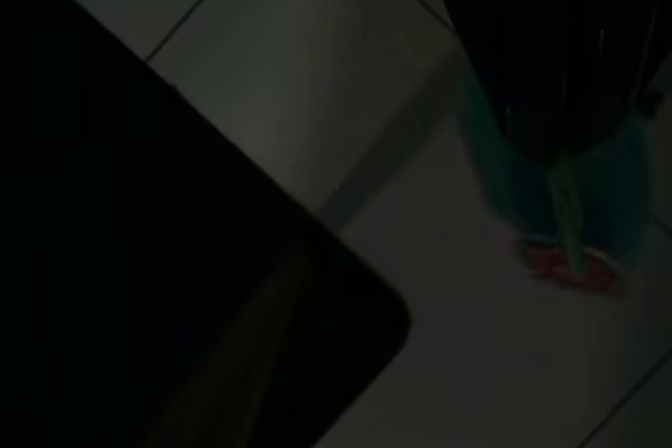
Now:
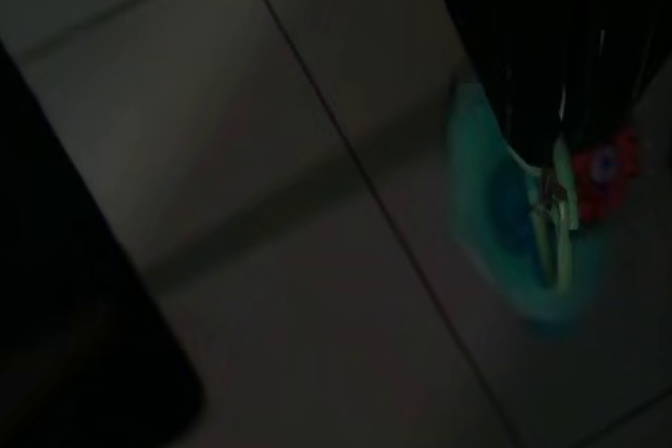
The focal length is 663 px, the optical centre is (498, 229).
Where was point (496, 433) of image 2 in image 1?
out of view
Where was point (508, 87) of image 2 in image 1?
on the gripper
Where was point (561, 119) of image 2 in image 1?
on the gripper
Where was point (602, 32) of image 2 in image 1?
on the gripper
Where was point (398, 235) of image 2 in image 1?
hidden
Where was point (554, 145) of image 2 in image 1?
on the gripper
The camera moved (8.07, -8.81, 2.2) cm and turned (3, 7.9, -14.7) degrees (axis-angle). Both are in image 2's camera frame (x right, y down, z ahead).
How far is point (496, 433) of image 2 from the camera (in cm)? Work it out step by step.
Match in image 1: out of view, so can't triangulate
Depth ≈ 66.4 cm
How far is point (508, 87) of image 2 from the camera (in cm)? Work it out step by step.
Match in image 1: it moves with the camera, so can't triangulate
Depth ≈ 8.3 cm
